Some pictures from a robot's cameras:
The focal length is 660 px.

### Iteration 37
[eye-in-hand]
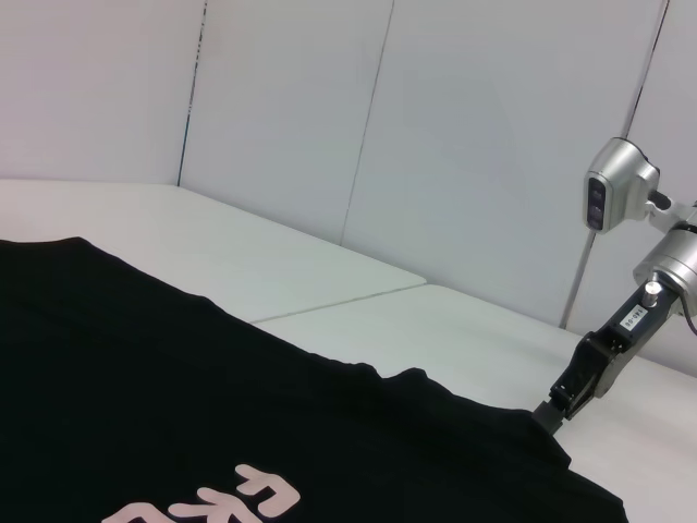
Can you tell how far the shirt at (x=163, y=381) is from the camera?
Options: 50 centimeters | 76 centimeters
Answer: 50 centimeters
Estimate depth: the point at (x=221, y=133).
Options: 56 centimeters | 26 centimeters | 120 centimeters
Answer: 120 centimeters
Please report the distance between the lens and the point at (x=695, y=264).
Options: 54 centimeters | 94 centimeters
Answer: 54 centimeters
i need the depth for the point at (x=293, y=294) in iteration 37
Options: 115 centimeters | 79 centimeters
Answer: 79 centimeters

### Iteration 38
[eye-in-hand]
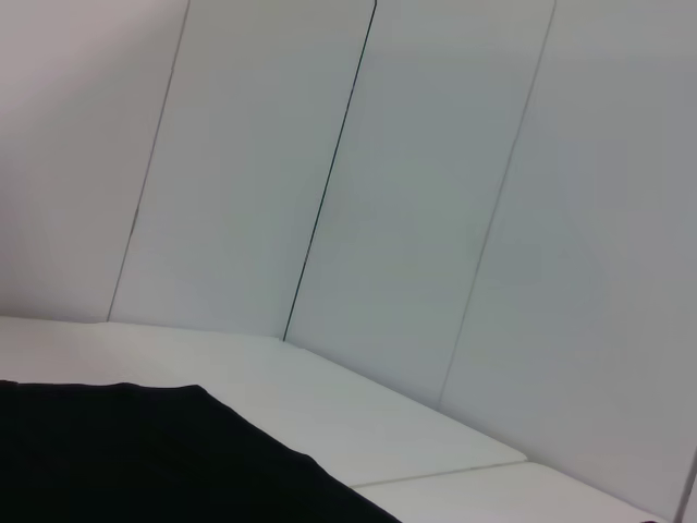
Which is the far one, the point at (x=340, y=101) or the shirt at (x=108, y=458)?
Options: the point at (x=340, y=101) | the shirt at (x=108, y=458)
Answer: the point at (x=340, y=101)
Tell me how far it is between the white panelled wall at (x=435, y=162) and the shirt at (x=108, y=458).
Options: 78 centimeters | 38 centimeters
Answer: 78 centimeters

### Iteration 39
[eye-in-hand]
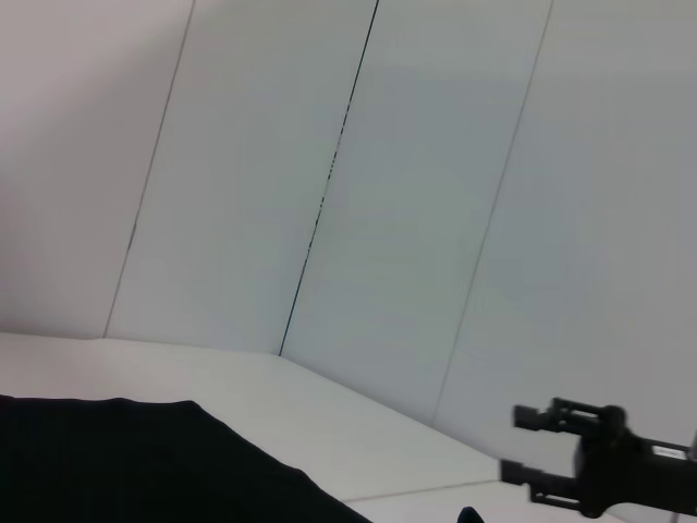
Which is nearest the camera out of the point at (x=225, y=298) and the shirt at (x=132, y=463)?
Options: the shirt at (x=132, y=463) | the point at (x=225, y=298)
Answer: the shirt at (x=132, y=463)

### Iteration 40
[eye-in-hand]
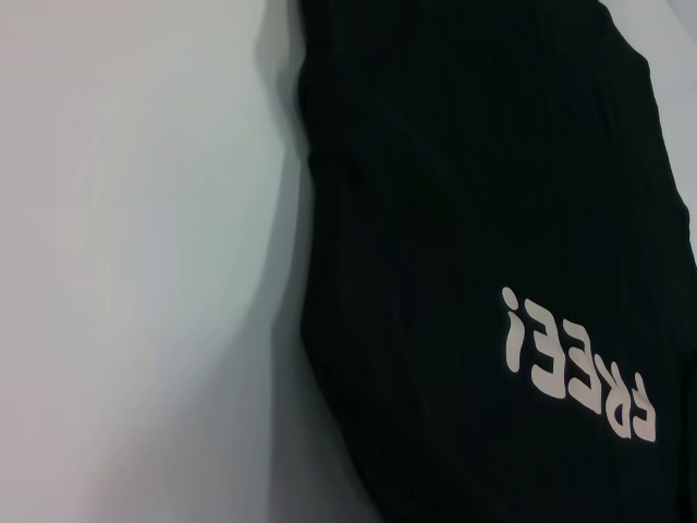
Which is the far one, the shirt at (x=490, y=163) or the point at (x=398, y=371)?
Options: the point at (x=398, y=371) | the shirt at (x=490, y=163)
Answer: the shirt at (x=490, y=163)

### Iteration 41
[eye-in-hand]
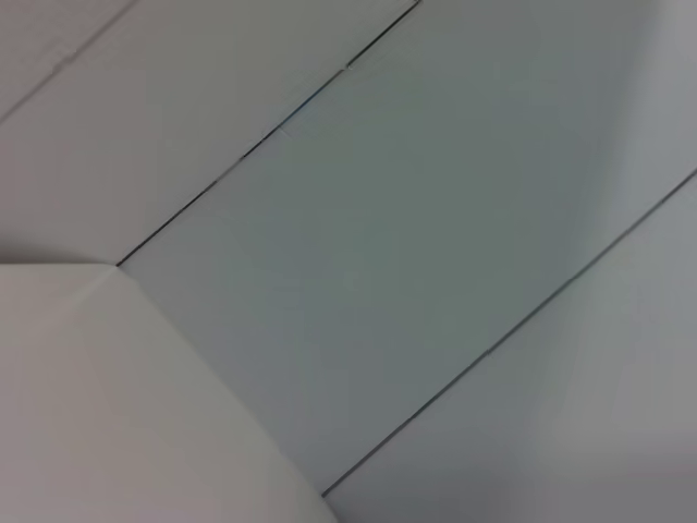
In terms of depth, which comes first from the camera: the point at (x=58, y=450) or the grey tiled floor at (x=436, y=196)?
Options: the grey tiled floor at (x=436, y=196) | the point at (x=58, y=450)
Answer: the point at (x=58, y=450)
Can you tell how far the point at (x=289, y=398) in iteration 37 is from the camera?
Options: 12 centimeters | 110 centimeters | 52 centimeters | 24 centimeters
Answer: 52 centimeters
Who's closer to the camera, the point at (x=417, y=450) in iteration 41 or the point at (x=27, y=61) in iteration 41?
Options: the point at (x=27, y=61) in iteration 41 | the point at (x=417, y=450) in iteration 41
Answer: the point at (x=27, y=61) in iteration 41
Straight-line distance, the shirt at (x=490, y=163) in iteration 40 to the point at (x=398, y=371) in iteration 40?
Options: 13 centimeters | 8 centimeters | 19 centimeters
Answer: 19 centimeters
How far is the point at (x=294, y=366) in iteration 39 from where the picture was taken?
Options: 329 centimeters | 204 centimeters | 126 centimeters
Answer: 126 centimeters
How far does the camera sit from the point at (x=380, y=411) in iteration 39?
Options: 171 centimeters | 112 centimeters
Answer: 112 centimeters
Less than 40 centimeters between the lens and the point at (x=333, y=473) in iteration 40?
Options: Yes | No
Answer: Yes
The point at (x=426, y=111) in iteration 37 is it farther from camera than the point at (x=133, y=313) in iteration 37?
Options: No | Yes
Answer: Yes
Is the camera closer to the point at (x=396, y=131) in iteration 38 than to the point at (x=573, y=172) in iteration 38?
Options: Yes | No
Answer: No
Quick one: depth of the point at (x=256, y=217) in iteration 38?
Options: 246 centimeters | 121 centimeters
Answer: 121 centimeters
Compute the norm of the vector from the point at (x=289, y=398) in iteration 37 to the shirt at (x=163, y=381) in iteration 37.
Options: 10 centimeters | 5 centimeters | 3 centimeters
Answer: 10 centimeters
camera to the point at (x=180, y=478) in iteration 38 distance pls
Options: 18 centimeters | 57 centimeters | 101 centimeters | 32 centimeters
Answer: 57 centimeters
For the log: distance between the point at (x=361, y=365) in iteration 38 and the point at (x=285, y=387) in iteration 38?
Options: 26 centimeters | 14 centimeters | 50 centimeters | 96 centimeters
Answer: 26 centimeters
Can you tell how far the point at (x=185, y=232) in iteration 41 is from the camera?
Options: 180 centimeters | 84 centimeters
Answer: 84 centimeters
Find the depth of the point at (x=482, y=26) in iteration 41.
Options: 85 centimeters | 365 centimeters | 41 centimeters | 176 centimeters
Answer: 85 centimeters
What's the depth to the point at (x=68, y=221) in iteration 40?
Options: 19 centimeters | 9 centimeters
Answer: 19 centimeters
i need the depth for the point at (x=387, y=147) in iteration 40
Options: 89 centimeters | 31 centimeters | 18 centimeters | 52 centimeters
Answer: 31 centimeters
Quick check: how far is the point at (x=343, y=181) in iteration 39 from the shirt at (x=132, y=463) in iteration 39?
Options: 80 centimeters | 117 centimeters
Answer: 80 centimeters
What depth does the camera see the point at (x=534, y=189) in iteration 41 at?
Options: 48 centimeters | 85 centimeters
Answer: 85 centimeters
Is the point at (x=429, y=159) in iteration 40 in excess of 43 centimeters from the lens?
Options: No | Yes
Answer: No
